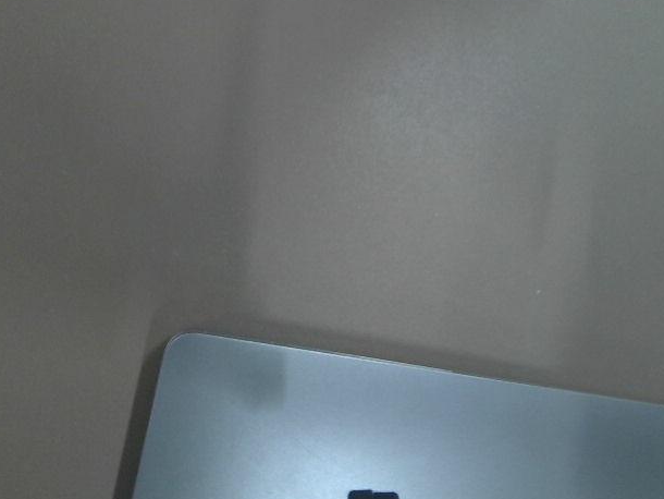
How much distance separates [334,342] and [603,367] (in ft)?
0.490

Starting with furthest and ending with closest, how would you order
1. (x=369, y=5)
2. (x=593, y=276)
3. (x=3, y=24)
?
(x=593, y=276)
(x=369, y=5)
(x=3, y=24)

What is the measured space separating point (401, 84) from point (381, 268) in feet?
0.281

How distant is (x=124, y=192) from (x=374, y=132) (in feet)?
0.358

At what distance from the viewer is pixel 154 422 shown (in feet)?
0.628

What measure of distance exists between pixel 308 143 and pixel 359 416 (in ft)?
0.390

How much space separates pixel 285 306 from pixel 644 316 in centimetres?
19.9

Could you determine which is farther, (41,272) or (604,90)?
(604,90)

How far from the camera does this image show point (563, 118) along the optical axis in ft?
0.855

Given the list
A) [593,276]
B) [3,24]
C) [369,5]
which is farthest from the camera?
[593,276]

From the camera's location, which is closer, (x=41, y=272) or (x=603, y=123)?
(x=41, y=272)

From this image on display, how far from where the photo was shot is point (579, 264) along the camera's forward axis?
0.857 ft

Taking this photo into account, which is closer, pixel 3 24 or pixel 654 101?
pixel 3 24

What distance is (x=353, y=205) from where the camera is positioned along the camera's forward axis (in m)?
0.225

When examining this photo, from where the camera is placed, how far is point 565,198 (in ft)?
0.852

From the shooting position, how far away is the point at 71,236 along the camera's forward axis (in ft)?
0.628

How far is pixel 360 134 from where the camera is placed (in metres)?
0.227

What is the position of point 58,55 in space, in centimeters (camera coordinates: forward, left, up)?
(19.1, 10.3, 7.3)

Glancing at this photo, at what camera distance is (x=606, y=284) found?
26.6 cm

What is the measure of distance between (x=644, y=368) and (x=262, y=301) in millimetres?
212

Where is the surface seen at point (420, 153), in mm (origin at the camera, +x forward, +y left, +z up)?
(236, -41, 45)

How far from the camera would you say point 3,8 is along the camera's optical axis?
18.6cm

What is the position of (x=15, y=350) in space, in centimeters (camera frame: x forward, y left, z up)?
(18.5, 11.5, -3.7)
